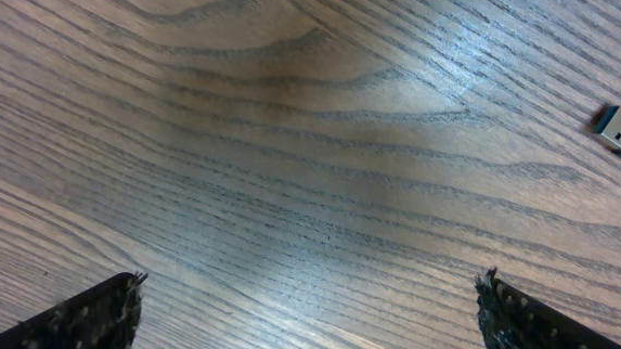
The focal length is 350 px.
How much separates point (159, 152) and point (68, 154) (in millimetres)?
42

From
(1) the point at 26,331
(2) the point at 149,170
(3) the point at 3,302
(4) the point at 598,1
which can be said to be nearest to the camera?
(1) the point at 26,331

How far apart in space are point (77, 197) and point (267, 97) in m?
0.101

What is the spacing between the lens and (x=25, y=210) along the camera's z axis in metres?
0.166

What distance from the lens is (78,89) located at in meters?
0.144

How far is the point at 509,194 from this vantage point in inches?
5.70

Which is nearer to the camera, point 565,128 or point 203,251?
point 565,128

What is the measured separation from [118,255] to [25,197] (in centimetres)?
4.9

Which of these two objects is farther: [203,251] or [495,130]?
[203,251]

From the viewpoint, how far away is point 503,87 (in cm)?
13.0

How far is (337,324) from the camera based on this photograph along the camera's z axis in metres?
0.175

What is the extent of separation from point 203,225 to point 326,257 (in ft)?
0.191

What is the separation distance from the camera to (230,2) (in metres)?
0.128

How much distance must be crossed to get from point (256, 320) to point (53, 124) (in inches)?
5.07

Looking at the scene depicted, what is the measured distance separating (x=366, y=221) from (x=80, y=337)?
0.359 ft

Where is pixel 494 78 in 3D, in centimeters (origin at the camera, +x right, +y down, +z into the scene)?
(6.9, -3.6, 13.0)

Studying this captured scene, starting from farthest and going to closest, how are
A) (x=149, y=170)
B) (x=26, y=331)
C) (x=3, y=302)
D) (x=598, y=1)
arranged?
1. (x=3, y=302)
2. (x=149, y=170)
3. (x=598, y=1)
4. (x=26, y=331)

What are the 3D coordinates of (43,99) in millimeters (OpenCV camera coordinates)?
(-111, -31, 146)

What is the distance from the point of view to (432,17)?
124mm

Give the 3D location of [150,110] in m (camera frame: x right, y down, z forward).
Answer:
(-0.066, -0.026, 0.144)

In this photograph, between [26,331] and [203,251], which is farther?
[203,251]

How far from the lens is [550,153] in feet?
0.452

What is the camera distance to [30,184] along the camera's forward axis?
0.161 metres
